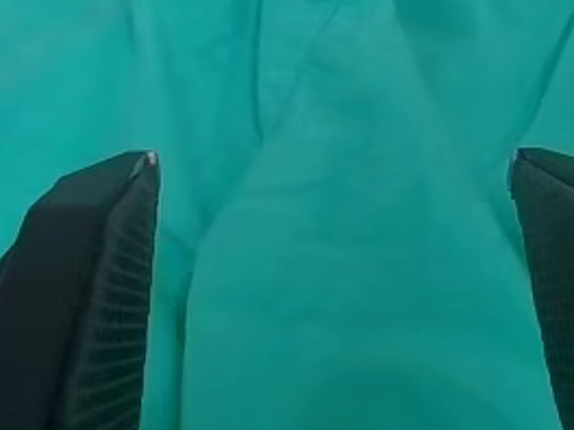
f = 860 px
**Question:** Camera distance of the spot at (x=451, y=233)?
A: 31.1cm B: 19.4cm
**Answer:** B: 19.4cm

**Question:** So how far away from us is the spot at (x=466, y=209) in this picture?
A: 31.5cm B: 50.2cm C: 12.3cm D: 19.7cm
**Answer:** D: 19.7cm

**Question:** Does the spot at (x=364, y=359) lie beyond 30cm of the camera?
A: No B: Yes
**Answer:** A: No

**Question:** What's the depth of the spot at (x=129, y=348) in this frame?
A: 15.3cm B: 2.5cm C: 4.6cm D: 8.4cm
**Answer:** D: 8.4cm

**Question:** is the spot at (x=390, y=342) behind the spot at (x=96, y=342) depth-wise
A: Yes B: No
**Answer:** A: Yes

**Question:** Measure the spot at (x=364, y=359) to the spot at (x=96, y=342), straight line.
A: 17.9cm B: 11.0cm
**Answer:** B: 11.0cm

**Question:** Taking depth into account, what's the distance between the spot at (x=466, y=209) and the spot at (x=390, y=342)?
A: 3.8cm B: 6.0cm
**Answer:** A: 3.8cm

